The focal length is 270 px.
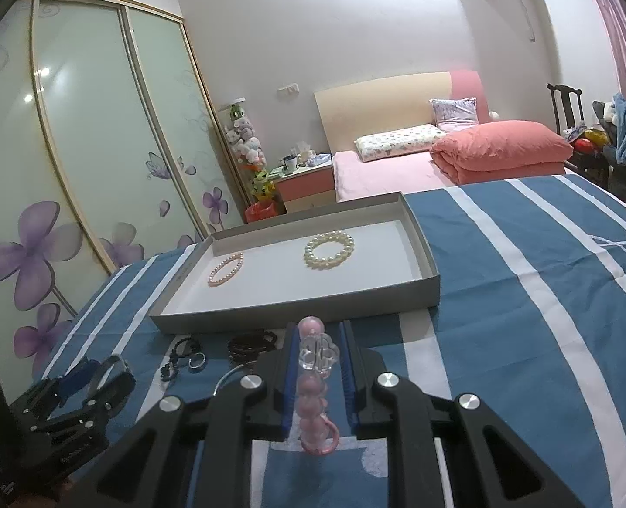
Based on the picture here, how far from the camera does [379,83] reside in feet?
5.879

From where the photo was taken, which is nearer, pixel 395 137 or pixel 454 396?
pixel 454 396

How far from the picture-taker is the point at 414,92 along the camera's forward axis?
1777mm

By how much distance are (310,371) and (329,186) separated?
6.469ft

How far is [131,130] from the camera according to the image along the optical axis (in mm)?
1112

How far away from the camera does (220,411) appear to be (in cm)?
6.1

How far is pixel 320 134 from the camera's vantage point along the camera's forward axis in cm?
211.2

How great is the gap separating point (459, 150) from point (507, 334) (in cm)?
107.4

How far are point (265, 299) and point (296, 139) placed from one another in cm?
211.7

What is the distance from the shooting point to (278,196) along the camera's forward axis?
219.3 centimetres

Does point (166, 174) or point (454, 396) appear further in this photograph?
point (166, 174)

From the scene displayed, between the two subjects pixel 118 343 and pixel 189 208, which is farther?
pixel 189 208

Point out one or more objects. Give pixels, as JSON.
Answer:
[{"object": "clear flower charm", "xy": [315, 386]}]

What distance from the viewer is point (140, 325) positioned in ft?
1.091

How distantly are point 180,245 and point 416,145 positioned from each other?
164.3 cm

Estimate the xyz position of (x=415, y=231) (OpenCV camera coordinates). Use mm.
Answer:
(119, -27, 294)

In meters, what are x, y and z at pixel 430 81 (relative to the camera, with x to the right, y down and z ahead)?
(0.949, -1.432, 1.708)

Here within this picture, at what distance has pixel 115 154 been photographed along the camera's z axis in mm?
1005
